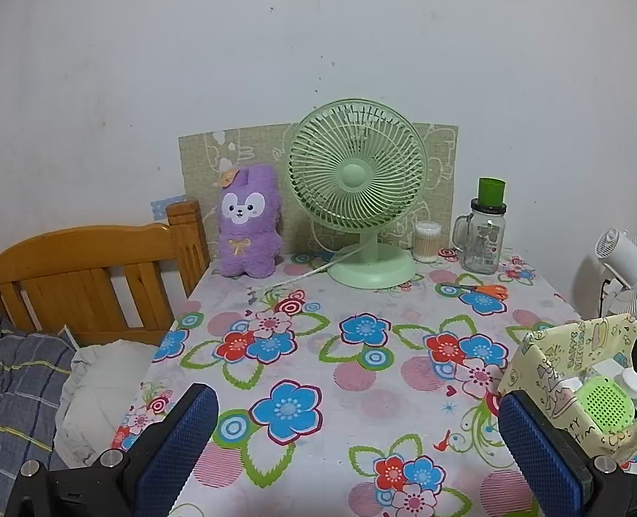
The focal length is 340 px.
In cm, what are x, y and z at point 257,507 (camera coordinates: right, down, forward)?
(-6.3, 22.4, 24.4)

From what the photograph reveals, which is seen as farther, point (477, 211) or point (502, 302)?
point (477, 211)

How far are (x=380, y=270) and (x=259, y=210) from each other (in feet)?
0.838

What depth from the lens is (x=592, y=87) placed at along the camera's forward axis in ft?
1.834

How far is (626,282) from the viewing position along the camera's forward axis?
0.592 metres

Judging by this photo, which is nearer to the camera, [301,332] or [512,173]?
[301,332]

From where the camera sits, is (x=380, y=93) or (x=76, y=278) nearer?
(x=380, y=93)

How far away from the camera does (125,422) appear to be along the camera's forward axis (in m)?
0.335

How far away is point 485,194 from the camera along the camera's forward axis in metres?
0.568

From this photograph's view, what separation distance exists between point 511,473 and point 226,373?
36.1cm

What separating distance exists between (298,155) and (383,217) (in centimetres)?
16.3

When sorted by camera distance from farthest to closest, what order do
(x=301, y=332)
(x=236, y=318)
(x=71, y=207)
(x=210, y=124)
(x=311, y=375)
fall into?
(x=71, y=207) → (x=210, y=124) → (x=236, y=318) → (x=301, y=332) → (x=311, y=375)

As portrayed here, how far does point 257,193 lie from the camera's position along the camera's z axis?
2.110 feet

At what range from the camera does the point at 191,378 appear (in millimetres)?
409

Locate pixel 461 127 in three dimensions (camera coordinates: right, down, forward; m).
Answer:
(0.297, -0.288, 0.642)

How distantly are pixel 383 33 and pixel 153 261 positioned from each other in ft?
2.311

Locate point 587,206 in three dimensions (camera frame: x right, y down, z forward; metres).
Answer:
(0.717, -0.163, 0.694)

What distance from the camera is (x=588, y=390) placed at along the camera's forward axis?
0.788 feet

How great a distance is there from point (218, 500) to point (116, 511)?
0.271 meters

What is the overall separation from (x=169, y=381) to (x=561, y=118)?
95.2 cm

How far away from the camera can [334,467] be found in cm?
28.1

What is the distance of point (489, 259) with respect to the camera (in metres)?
0.600

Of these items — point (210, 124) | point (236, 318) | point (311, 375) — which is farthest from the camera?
point (210, 124)
